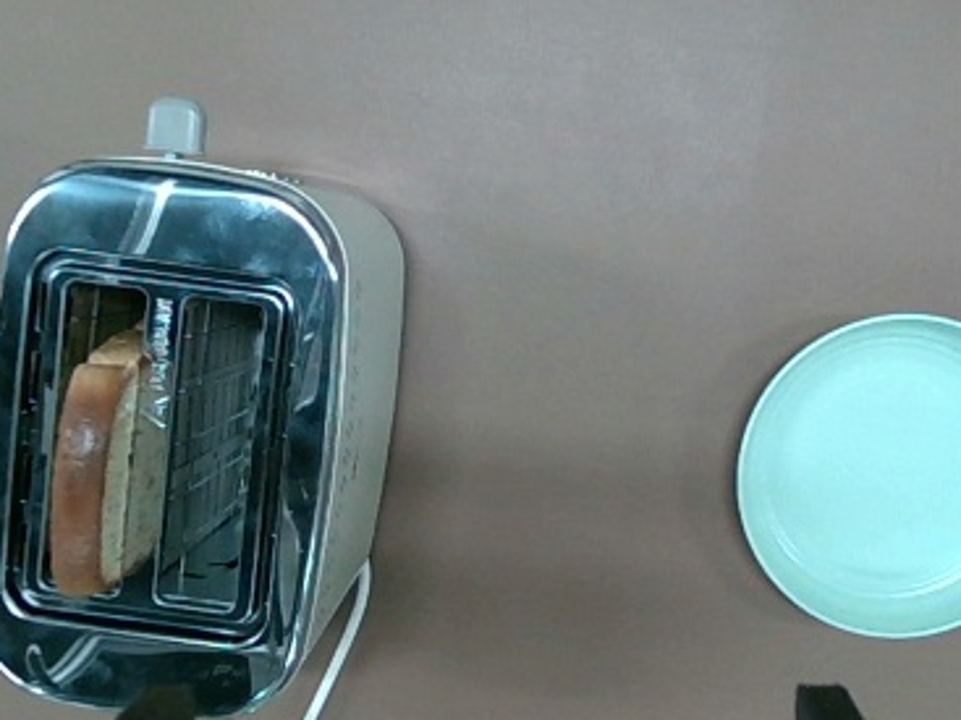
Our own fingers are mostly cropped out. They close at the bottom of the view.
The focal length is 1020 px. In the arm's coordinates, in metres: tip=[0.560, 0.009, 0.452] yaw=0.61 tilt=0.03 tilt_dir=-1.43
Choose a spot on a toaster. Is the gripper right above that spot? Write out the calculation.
Toaster: at (250, 286)
Going straight down, the gripper lands at: (558, 337)
Error right in the picture ≈ -0.128 m
Error up in the picture ≈ 0.048 m
Picture right, in the arm's axes = (cos(yaw), sin(yaw)) = (cos(0.61), sin(0.61)) = (0.820, 0.573)
Picture up, in the arm's axes = (-sin(yaw), cos(yaw)) = (-0.573, 0.820)
Move = error right · picture right + error up · picture up = -0.128 · (0.820, 0.573) + 0.048 · (-0.573, 0.820) = (-0.132, -0.034) m
Target = tip + move = (0.560, 0.009) + (-0.132, -0.034) = (0.428, -0.025) m
Distance to move = √((-0.132)² + (-0.034)²) = 0.136 m
Lined up (within 0.02 m)? 0.136 ≥ 0.02, so no
